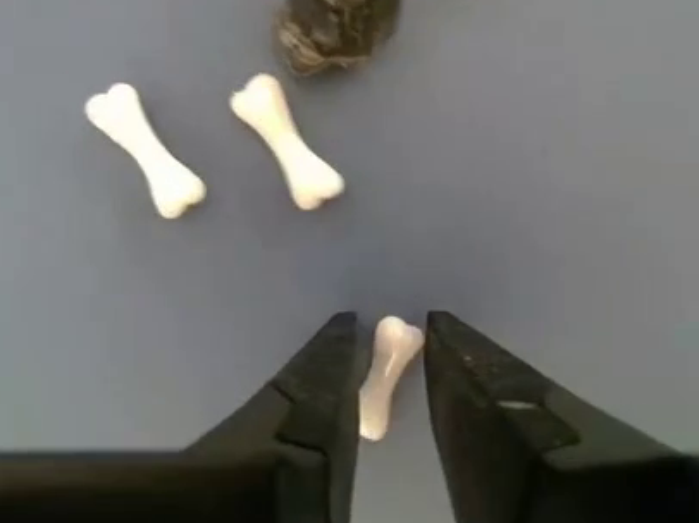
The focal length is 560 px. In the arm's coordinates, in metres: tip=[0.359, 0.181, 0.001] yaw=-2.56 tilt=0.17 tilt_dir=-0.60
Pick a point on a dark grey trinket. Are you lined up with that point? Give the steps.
Dark grey trinket: at (340, 6)
Going straight down, the gripper lands at: (396, 342)
Error right in the picture ≈ -0.010 m
Error up in the picture ≈ 0.058 m
Picture right, in the arm's axes = (cos(yaw), sin(yaw)) = (cos(-2.56), sin(-2.56)) = (-0.836, -0.549)
Picture up, in the arm's axes = (-sin(yaw), cos(yaw)) = (0.549, -0.836)
Move = error right × picture right + error up × picture up = -0.010 × (-0.836, -0.549) + 0.058 × (0.549, -0.836) = (0.040, -0.043) m
Target = tip + move = (0.359, 0.181) + (0.040, -0.043) = (0.399, 0.138) m
Length of the move = √(0.040² + (-0.043)²) = 0.059 m
Lined up (within 0.02 m)? 0.059 ≥ 0.02, so no
